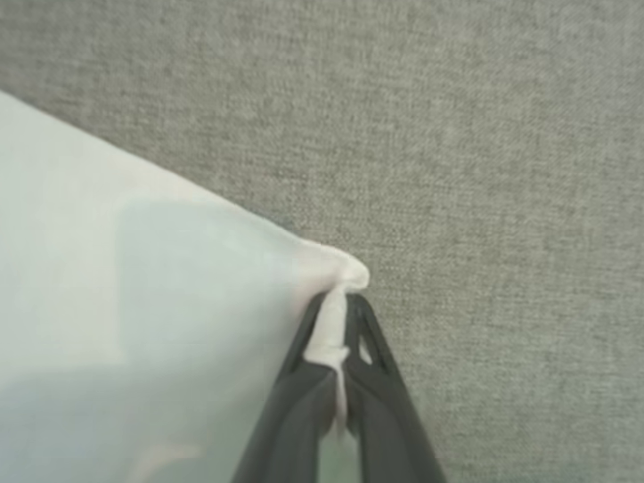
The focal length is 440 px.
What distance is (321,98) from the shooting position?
0.098 m

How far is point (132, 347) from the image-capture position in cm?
8.7

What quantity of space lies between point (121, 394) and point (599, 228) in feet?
0.388

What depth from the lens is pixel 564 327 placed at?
0.352 feet

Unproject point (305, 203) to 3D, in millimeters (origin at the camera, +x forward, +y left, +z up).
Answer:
(96, 3, 8)

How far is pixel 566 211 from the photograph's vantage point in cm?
10.8

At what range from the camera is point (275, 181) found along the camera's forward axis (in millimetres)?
95

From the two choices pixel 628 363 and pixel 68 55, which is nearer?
pixel 68 55

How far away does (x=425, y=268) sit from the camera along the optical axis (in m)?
0.101

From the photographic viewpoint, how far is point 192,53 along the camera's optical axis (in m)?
0.094

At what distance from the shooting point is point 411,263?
3.94 inches

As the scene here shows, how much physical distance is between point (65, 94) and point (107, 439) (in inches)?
2.77

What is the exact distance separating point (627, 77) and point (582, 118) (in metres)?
0.019

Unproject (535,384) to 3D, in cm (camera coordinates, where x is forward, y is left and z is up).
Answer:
(10.5, -5.3, -3.5)

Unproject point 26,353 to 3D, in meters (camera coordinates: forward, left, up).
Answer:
(0.082, 0.057, -0.022)

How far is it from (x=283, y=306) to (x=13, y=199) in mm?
56

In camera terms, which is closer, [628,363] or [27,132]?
[27,132]

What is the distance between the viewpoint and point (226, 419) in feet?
0.290

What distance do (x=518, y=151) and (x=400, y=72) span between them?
0.113 feet
